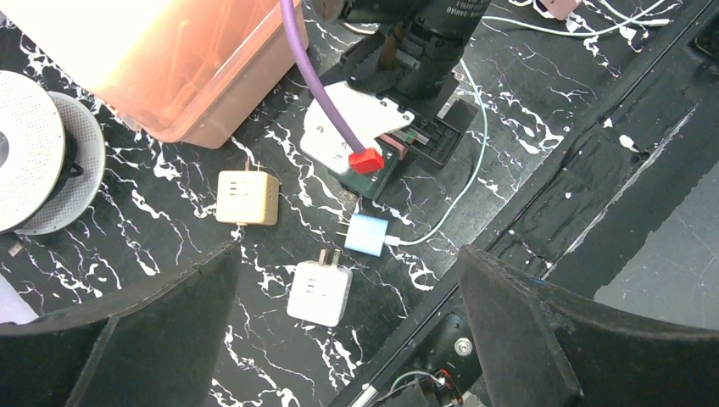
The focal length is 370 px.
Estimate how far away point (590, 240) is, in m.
0.41
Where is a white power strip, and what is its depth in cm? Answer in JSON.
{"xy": [323, 280], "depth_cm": 38.6}
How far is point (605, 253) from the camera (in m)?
0.41
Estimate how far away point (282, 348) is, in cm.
44.1
